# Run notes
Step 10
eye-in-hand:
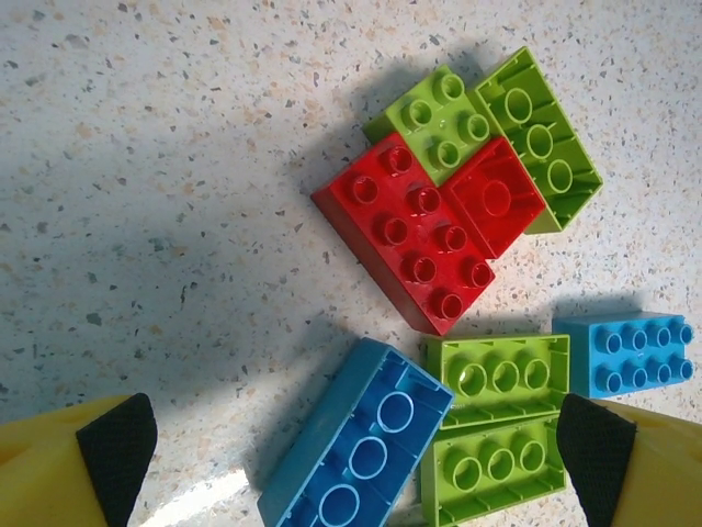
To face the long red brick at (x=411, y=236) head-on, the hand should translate 18 mm right and 17 mm up.
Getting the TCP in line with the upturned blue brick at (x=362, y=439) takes 2 mm right and 34 mm down.
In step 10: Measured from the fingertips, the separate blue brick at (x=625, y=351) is 146 mm away.
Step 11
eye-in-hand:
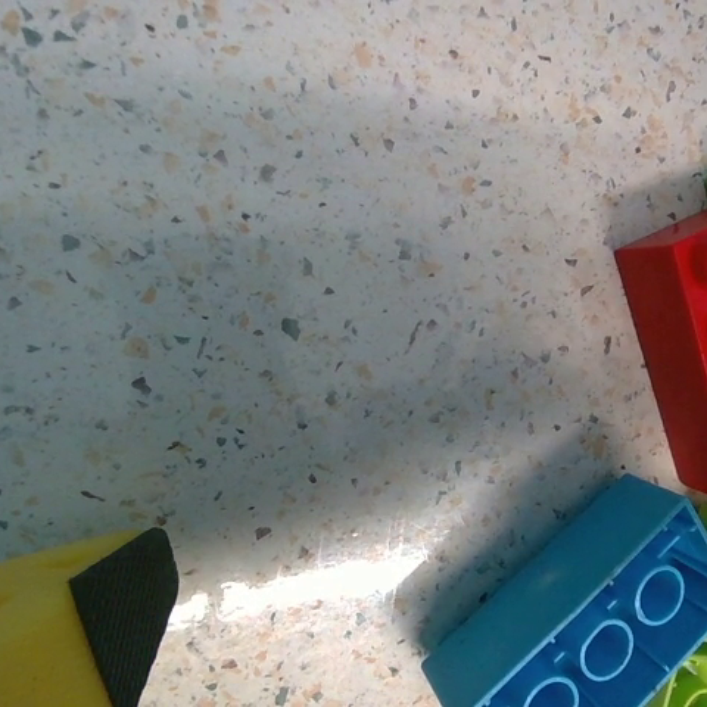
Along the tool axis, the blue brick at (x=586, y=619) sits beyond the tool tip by 13 mm.
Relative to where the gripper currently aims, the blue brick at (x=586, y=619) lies 29 mm right and 30 mm down.
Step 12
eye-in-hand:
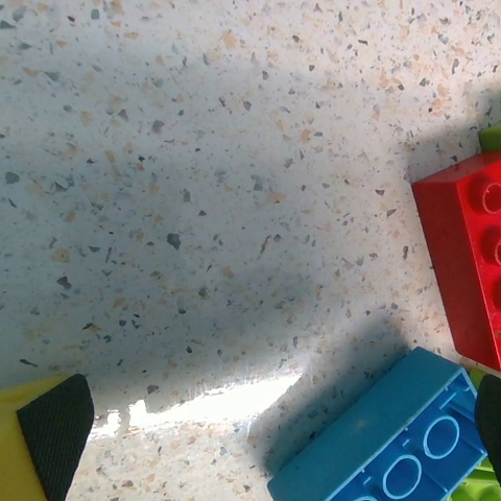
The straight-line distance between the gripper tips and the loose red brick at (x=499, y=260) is 75 mm.
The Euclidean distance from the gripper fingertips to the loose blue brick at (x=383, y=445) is 35 mm.
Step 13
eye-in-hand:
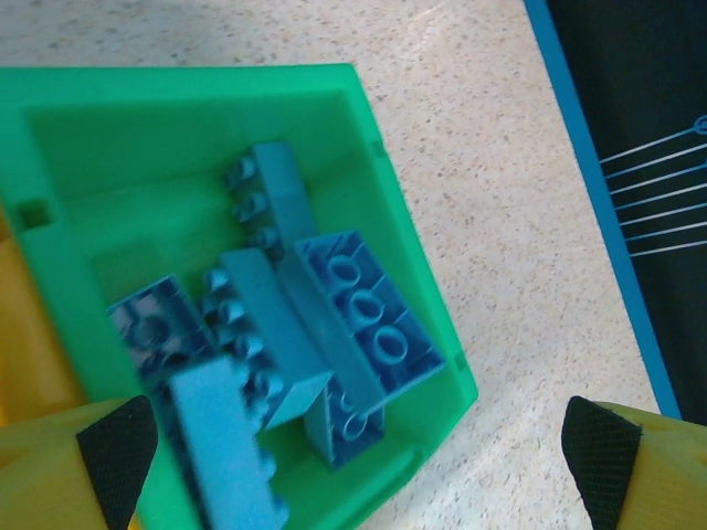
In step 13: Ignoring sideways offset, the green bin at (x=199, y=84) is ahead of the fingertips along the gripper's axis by 74 mm.
